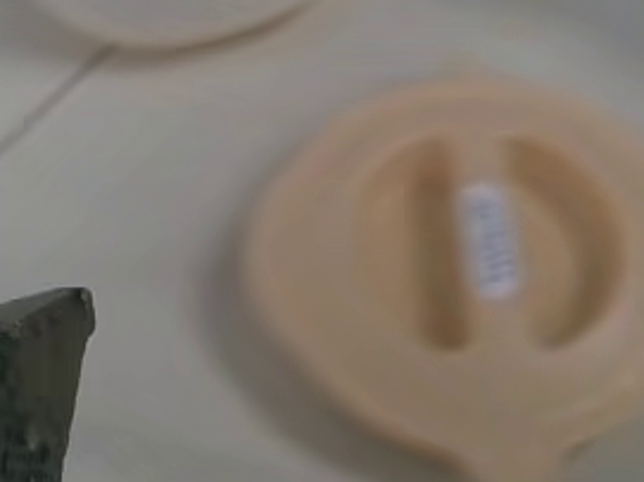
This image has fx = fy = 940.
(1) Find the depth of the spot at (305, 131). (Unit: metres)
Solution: 0.318
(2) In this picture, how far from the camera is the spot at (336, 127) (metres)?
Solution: 0.307
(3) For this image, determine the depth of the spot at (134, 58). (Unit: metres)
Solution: 0.341
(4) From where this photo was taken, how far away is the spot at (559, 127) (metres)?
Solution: 0.309
